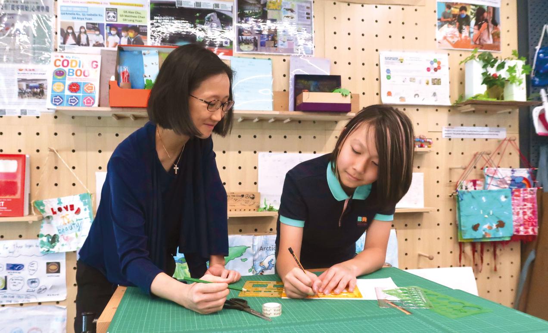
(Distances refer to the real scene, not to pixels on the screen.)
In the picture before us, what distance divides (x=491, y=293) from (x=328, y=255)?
1638 mm

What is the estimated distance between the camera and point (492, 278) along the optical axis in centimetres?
232

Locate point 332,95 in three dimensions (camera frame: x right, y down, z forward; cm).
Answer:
(30, -36, 185)

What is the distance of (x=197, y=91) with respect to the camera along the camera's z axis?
0.94 meters

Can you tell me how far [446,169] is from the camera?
7.47 feet

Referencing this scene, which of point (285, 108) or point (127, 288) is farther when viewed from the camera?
point (285, 108)

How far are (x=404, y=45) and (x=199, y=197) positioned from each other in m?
1.75

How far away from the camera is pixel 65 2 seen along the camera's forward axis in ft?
6.19

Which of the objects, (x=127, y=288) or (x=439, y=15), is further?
(x=439, y=15)

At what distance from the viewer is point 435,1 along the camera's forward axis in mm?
2266

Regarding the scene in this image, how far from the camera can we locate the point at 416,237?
224cm

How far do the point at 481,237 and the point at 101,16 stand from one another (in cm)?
251

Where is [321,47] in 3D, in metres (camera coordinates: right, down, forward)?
(0.27, -0.69, 2.12)

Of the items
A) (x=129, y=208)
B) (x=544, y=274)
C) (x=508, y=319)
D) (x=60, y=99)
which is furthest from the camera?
(x=544, y=274)

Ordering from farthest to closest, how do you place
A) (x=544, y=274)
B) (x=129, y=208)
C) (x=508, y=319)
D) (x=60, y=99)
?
1. (x=544, y=274)
2. (x=60, y=99)
3. (x=129, y=208)
4. (x=508, y=319)

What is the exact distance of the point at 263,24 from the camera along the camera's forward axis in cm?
206

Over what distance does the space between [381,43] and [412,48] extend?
0.20 m

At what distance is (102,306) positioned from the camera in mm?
1136

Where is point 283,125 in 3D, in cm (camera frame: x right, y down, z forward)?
(6, -23, 208)

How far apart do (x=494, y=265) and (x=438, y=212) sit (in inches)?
19.7

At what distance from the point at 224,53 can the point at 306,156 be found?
74 cm

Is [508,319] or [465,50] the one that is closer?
[508,319]

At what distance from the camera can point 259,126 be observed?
6.75ft
